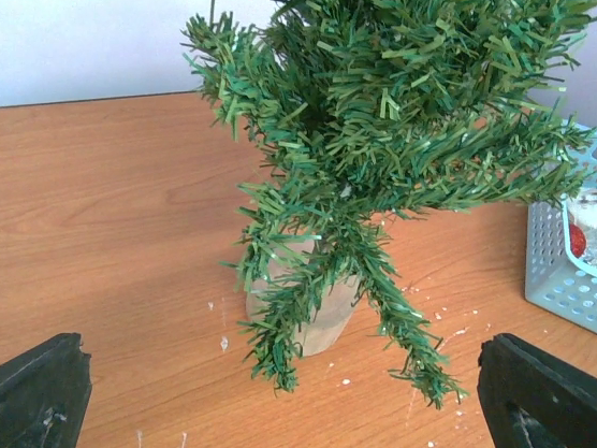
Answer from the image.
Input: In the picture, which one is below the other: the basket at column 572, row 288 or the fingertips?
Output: the fingertips
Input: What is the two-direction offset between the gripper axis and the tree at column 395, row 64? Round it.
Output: right: 2 in / up: 2 in
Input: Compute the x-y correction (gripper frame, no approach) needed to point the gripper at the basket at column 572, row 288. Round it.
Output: right: 11 in / down: 7 in
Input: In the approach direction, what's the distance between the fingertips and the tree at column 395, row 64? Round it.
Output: approximately 3 in
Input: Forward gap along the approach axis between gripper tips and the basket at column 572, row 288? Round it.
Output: approximately 11 in
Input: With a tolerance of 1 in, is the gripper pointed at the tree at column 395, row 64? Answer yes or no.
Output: no
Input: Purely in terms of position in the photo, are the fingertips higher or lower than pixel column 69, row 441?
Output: higher
